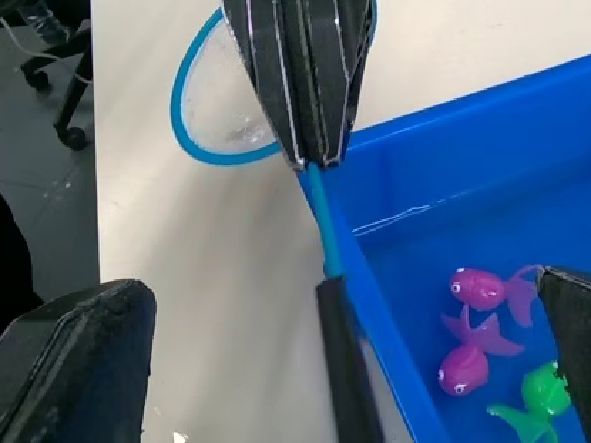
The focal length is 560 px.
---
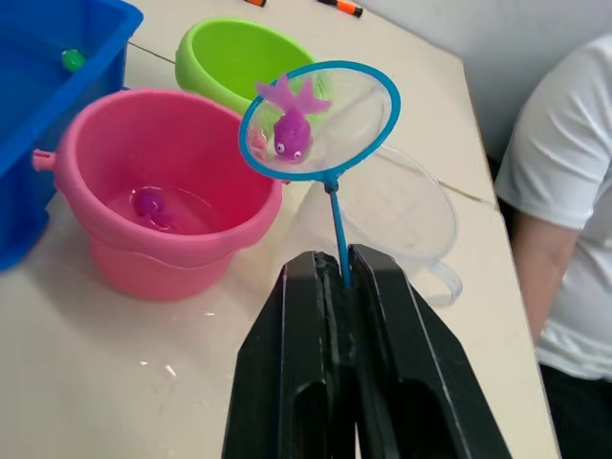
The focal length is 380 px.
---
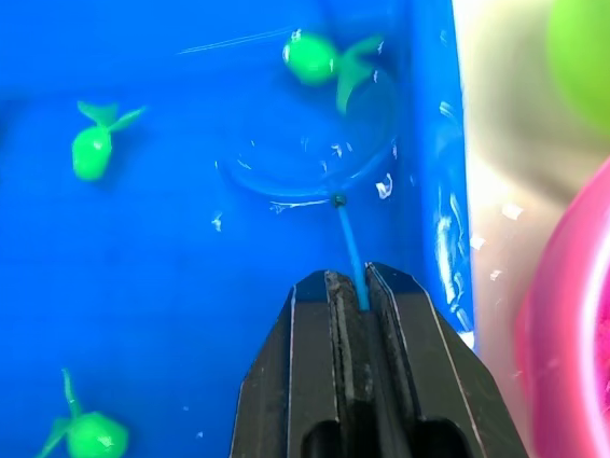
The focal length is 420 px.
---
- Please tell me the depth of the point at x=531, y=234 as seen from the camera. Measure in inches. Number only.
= 6.3
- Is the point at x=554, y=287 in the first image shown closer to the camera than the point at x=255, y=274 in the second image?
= yes
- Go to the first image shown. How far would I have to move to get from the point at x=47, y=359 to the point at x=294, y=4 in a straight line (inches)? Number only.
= 3.5
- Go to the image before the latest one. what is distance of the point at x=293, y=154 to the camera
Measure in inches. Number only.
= 7.2
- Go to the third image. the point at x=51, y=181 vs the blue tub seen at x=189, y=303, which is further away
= point at x=51, y=181
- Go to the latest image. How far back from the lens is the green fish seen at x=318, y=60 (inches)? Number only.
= 6.4
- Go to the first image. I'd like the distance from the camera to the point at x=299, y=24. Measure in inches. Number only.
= 4.7
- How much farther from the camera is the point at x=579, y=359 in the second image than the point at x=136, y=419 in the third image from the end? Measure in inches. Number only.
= 21.5
